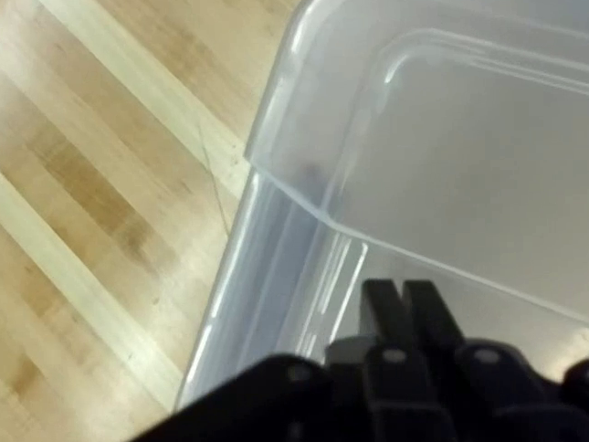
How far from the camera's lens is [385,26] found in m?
0.216

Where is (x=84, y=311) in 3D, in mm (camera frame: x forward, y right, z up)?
(441, -140, -61)

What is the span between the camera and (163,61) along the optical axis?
0.417m

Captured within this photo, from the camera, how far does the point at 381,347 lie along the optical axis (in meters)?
0.129

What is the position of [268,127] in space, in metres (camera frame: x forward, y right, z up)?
(0.228, -0.009, 0.031)

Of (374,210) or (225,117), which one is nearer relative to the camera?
(374,210)

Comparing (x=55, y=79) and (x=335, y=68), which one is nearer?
(x=335, y=68)

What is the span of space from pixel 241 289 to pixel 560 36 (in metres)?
0.129

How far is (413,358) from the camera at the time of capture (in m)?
0.126

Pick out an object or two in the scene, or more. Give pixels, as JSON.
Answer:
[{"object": "clear plastic bin", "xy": [572, 163]}]

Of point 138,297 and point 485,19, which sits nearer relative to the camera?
point 485,19

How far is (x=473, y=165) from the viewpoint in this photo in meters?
0.212

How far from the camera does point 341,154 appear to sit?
0.223m

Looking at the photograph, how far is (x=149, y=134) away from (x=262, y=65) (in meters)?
0.085

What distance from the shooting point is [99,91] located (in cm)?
43.2

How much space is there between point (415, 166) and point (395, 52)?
37 mm

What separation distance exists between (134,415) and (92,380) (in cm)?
3.8

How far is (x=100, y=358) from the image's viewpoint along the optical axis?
1.437 ft
